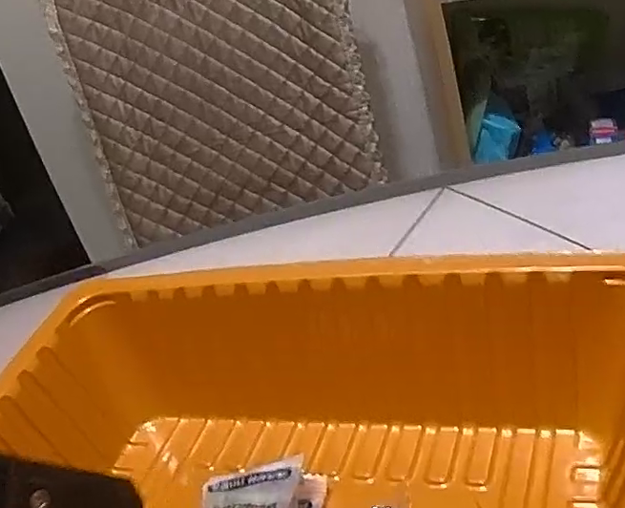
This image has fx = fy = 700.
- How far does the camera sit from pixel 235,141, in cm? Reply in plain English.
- The camera sees pixel 235,141 at a depth of 108.3 cm.
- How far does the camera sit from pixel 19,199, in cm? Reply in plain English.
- The camera sees pixel 19,199 at a depth of 316.7 cm.
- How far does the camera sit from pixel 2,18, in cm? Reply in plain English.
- The camera sees pixel 2,18 at a depth of 121.9 cm.
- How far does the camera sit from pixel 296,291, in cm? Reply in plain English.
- The camera sees pixel 296,291 at a depth of 28.9 cm.
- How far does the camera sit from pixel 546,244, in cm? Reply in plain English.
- The camera sees pixel 546,244 at a depth of 38.6 cm.
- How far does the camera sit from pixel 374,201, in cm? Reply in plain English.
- The camera sees pixel 374,201 at a depth of 48.3 cm.
